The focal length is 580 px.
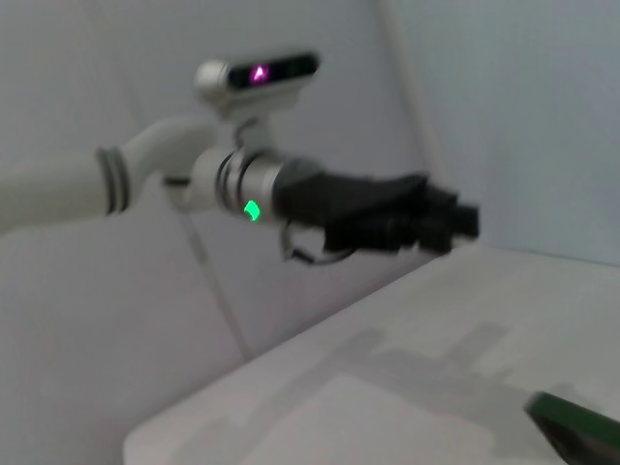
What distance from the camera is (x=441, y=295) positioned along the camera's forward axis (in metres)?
0.815

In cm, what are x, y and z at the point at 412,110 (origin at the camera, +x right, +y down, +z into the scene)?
(15.0, -19.4, 92.5)

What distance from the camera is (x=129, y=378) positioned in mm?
830

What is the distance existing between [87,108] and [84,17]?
113mm

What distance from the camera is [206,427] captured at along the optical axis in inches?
28.77

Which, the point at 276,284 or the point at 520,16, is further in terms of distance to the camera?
the point at 276,284

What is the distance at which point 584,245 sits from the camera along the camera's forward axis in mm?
725

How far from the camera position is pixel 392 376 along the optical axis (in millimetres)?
667

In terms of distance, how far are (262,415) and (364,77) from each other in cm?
51.3

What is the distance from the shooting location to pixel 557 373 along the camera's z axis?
0.554m

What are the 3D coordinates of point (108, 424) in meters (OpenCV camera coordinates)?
(-0.289, 0.266, 0.825)

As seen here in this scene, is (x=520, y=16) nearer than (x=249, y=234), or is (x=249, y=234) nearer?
(x=520, y=16)

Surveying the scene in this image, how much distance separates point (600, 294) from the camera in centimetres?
65.5

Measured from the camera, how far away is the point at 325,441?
1.982 ft

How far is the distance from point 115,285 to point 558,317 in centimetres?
56.8

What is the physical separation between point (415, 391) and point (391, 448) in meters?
0.086

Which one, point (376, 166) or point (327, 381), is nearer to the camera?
point (327, 381)

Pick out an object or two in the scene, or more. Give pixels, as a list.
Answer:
- case (573,432)
